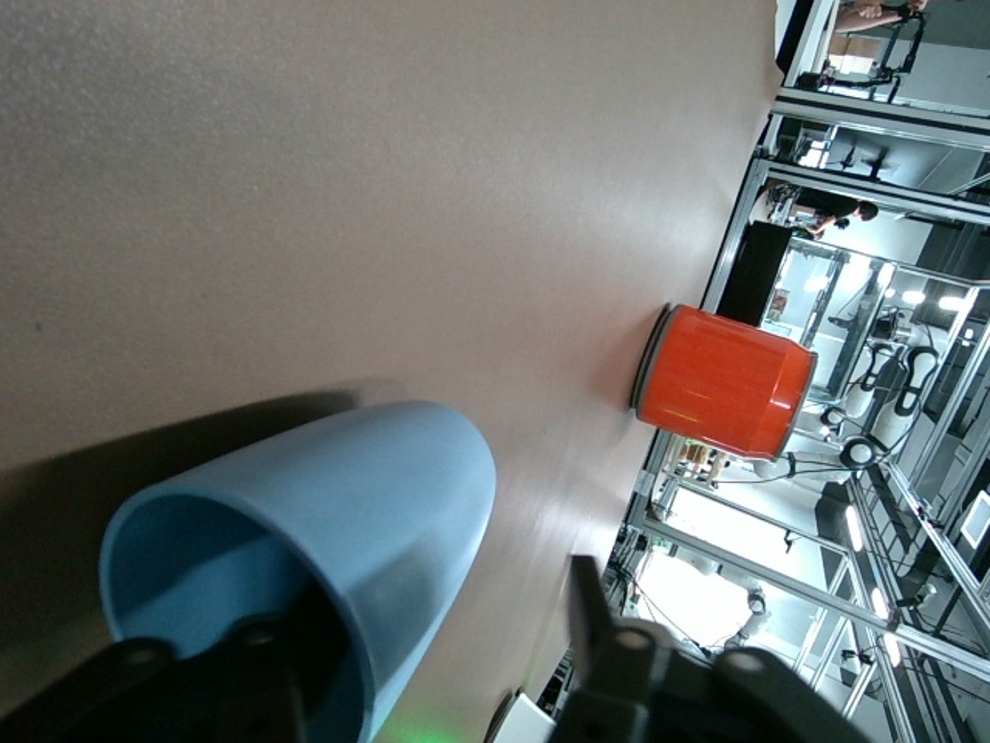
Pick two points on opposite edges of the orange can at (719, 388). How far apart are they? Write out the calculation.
True size ≈ 16.3 cm
Endpoints: (701, 440), (743, 324)
Size in the image = √((743 - 701)² + (440 - 324)²) = 123 px
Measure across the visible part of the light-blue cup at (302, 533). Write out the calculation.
True size ≈ 7.3 cm
Endpoints: (185, 472), (447, 608)
Size in the image = √((447 - 185)² + (608 - 472)²) = 295 px
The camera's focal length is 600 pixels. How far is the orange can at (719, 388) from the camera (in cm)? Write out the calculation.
Distance from the camera = focal length × true size / size in the image = 600 × 16.3 / 123 = 79.5 cm
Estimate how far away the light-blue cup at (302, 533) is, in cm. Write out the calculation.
Distance from the camera = focal length × true size / size in the image = 600 × 7.3 / 295 = 14.8 cm
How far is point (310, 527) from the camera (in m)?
0.123
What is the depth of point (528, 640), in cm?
75.0
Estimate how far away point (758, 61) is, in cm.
82.6
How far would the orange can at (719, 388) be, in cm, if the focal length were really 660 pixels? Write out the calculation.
Distance from the camera = focal length × true size / size in the image = 660 × 16.3 / 123 = 87.5 cm
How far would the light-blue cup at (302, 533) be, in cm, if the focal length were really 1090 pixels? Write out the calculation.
Distance from the camera = focal length × true size / size in the image = 1090 × 7.3 / 295 = 27.0 cm
